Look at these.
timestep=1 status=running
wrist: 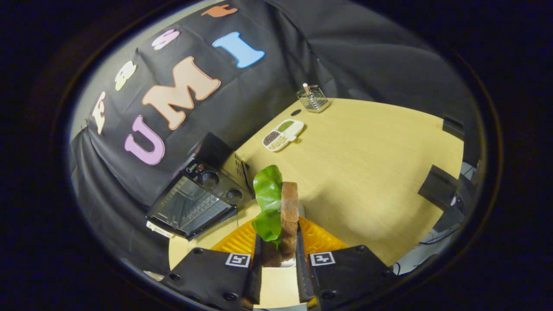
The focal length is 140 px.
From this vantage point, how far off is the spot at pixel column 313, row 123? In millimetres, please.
about 447 millimeters

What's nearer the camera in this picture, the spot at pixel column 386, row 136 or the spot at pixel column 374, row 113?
the spot at pixel column 386, row 136

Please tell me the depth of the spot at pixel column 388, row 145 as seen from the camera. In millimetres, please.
about 220 millimeters

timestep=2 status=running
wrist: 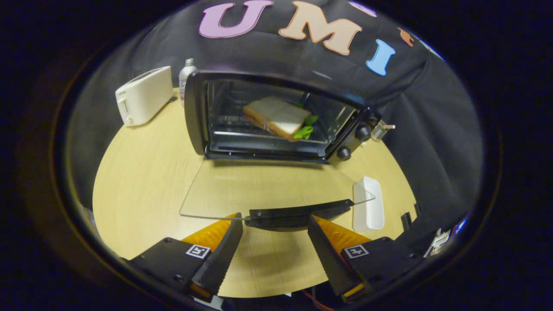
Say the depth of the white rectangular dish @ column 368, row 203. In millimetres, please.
about 248 millimeters

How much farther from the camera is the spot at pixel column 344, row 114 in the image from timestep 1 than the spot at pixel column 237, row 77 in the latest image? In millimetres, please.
246 millimeters

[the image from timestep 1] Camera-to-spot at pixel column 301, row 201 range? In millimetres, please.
about 258 millimeters

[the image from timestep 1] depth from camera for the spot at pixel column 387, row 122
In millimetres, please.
about 254 millimeters

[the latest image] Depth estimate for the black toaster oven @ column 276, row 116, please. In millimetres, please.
about 242 millimeters

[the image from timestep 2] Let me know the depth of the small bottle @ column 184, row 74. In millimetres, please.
about 253 millimeters

